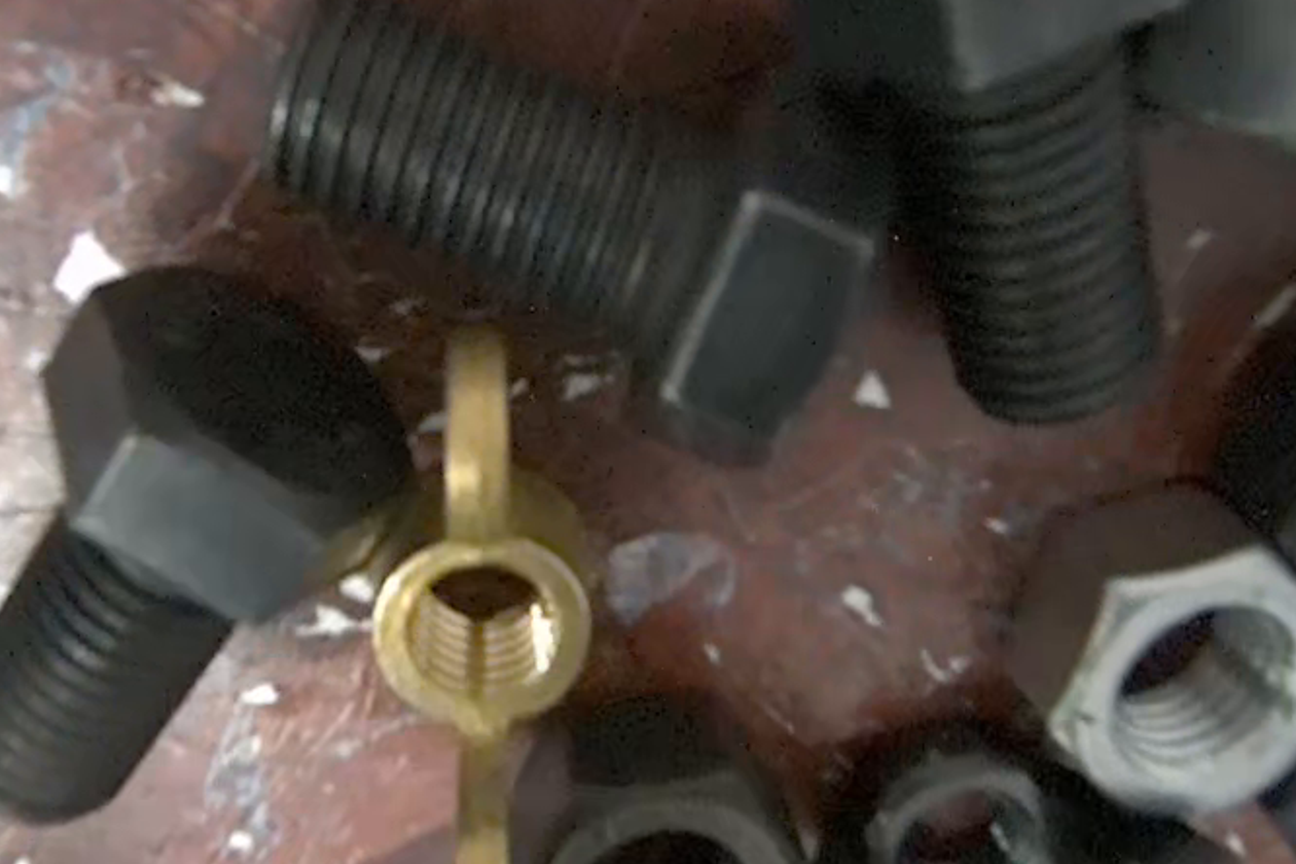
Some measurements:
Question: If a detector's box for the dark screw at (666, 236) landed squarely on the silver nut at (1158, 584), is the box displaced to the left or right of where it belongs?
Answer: Right

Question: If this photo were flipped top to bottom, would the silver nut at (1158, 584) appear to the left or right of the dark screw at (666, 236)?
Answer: Right

